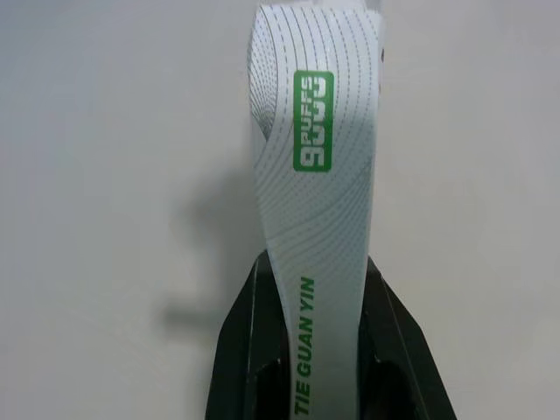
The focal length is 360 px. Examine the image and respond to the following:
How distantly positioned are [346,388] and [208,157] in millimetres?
142

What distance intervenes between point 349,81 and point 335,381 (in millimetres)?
57

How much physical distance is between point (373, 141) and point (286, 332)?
3.9 centimetres

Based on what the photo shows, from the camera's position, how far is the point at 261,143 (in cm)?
6.6

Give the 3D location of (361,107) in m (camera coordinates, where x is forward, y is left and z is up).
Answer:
(0.064, -0.015, 0.018)

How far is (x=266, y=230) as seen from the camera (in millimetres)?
66

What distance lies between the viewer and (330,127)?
0.064 m

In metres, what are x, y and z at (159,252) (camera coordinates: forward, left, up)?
(0.176, 0.060, -0.023)

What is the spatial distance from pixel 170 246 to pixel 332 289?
5.01 inches

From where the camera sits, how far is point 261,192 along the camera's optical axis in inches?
2.60

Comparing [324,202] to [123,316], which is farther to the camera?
[123,316]

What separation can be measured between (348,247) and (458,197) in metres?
0.102

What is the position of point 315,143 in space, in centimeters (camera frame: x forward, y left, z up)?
(6.4, -0.6, 1.1)

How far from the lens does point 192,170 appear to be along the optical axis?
0.187 m

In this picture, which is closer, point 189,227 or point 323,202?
point 323,202

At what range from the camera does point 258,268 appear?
8.0cm

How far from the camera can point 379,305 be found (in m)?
0.071

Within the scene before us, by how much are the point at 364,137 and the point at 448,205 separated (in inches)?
3.86

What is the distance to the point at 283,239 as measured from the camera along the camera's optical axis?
0.215 ft

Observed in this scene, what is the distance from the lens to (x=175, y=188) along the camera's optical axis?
0.612ft
